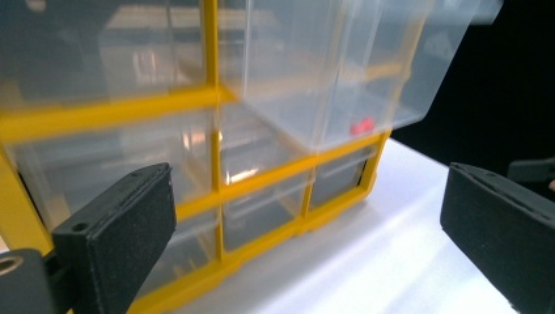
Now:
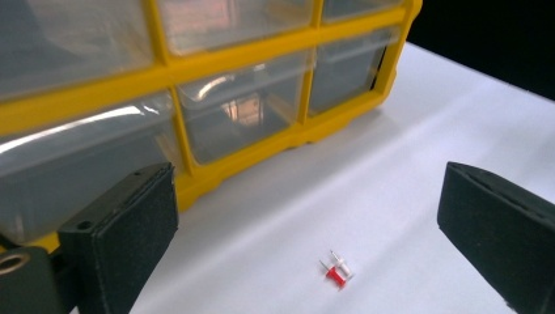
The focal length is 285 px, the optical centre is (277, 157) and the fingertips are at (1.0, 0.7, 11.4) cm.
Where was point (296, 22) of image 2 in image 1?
[302, 154]
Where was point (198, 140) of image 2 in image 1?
[228, 235]
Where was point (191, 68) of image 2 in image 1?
[233, 191]
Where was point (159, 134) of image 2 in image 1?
[203, 233]
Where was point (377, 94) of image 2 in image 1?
[362, 190]
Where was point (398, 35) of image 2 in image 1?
[376, 151]
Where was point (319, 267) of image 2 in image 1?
out of view
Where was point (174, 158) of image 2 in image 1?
[209, 248]
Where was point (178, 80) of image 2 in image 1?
[224, 200]
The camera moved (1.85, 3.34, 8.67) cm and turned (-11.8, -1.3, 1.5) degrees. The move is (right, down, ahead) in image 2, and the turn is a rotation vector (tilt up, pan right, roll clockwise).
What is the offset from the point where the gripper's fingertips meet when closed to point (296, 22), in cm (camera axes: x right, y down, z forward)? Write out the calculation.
Same point in image 1: (302, 154)
Lens distortion: small
Without the rotation = (302, 154) rotated by (11.8, 1.3, -1.5) degrees = (308, 93)
Parallax in y = 93 - 22 = 71 px
Pixels from centre = 93 - 157 = -64 px
Depth = (focal length * move down - pixels from centre * move ahead) / parallax = (285 * 3.34 - (-64) * 8.67) / 71 = (951.9 - (-554.88)) / 71 = 1506.78 / 71 = 21.2 cm
Right of the camera = (x - centre x) * depth / focal length = (296 - 277) * 21.2 / 285 = 1.4 cm
Down from the camera = (y - centre y) * depth / focal length = (22 - 157) * 21.2 / 285 = -10.0 cm
From the fingertips = (right, down, depth) - fingertips = (1.4, -10.0, 21.2) - (1.0, 0.7, 11.4) = (0.4, -10.7, 9.8) cm
Between the fingers? no
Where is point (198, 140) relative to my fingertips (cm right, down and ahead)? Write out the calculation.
Same point in image 1: (228, 235)
Lens distortion: small
Without the rotation = (228, 235) rotated by (11.8, 1.3, -1.5) degrees = (237, 175)
Parallax in x = 237 - 198 = 39 px
Pixels from centre = 237 - 277 = -40 px
Depth = (focal length * move right - pixels from centre * move ahead) / parallax = (285 * 1.85 - (-40) * 8.67) / 39 = (527.25 - (-346.8)) / 39 = 874.05 / 39 = 22.4 cm
Right of the camera = (x - centre x) * depth / focal length = (198 - 277) * 22.4 / 285 = -6.2 cm
Down from the camera = (y - centre y) * depth / focal length = (140 - 157) * 22.4 / 285 = -1.3 cm
From the fingertips = (right, down, depth) - fingertips = (-6.2, -1.3, 22.4) - (1.0, 0.7, 11.4) = (-7.2, -2.0, 11.0) cm
Between the fingers? no
